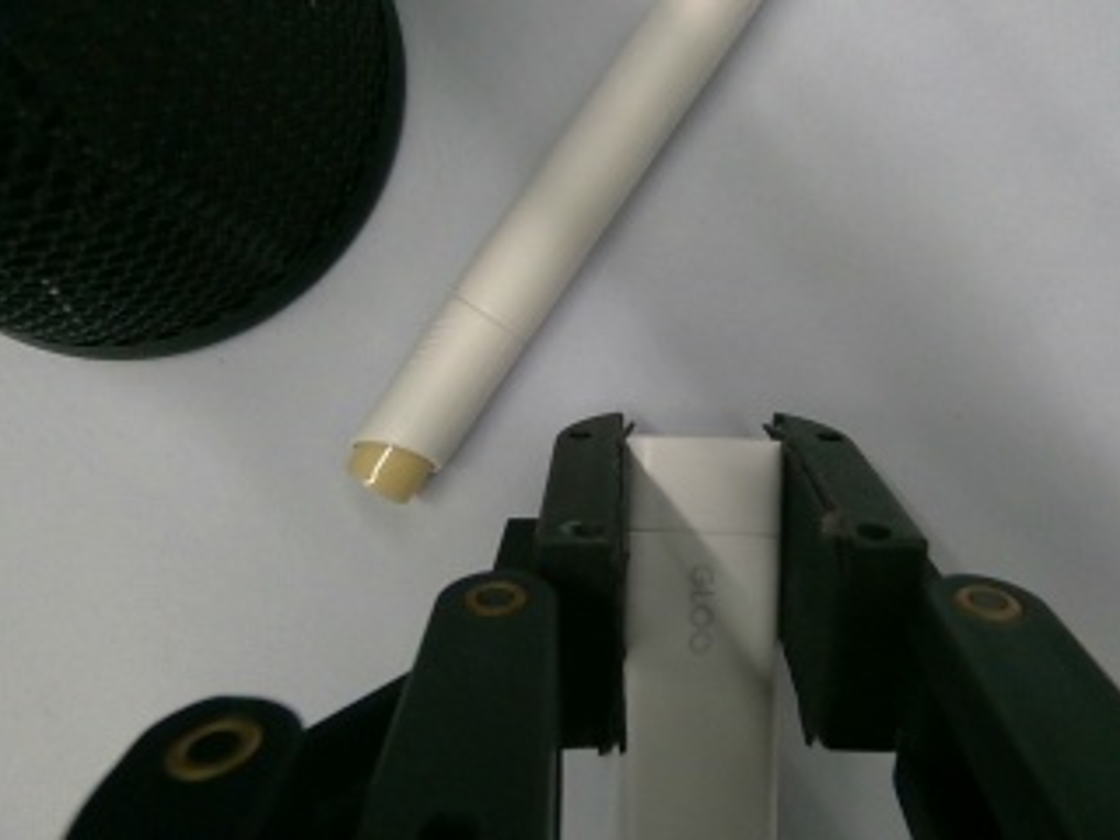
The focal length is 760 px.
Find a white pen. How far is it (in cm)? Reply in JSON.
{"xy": [558, 253], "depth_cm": 10.5}
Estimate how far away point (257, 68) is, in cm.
8.6
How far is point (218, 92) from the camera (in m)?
0.083
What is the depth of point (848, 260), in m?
0.112
